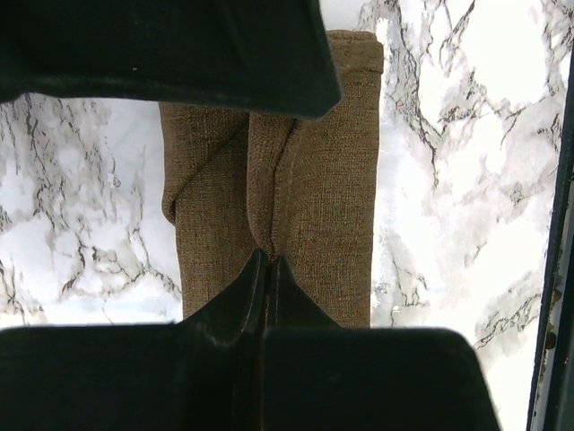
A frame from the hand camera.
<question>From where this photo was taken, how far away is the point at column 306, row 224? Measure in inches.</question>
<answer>It's about 5.9 in away.</answer>
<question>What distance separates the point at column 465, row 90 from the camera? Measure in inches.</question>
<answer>The depth is 6.4 in.</answer>
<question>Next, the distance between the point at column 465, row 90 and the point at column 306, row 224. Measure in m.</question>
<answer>Estimated: 0.098 m.</answer>
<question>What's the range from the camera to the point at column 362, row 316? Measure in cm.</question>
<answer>16.4 cm from the camera.</answer>
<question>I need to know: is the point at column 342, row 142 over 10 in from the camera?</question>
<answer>no</answer>
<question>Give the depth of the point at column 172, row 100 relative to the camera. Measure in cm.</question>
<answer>I'd say 6.9 cm.</answer>
